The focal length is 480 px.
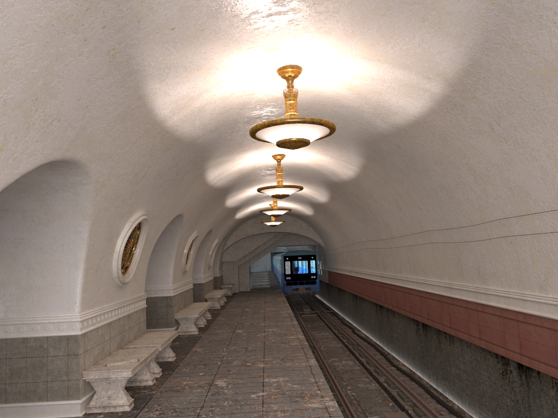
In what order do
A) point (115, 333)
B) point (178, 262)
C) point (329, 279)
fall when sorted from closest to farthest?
1. point (115, 333)
2. point (178, 262)
3. point (329, 279)

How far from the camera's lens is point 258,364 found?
8.22m

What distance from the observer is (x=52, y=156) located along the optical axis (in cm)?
428

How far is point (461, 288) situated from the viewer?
26.3 feet

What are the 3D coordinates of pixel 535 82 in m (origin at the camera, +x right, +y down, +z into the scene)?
(2.22, -1.10, 4.18)

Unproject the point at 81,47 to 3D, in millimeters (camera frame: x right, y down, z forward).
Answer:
(-1445, -1186, 3534)

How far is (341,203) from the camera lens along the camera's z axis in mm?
14333

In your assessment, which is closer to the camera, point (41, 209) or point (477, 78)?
point (477, 78)

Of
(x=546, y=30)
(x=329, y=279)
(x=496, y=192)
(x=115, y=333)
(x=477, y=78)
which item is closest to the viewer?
(x=546, y=30)

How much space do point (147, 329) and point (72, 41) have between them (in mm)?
9556

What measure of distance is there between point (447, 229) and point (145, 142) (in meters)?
5.03

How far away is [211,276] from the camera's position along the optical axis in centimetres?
2043

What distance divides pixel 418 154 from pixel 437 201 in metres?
1.09

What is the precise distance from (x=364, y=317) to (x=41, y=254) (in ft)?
42.0

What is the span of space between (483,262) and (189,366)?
5093 millimetres

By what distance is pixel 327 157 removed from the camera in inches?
400

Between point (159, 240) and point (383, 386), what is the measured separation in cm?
618

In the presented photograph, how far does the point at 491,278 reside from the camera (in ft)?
22.8

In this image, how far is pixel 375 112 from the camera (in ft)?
22.1

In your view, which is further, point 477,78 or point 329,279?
point 329,279

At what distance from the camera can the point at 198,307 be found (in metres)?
13.4

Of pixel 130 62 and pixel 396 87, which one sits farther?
pixel 396 87

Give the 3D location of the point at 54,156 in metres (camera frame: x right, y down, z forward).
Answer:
(-2.01, -0.47, 4.33)
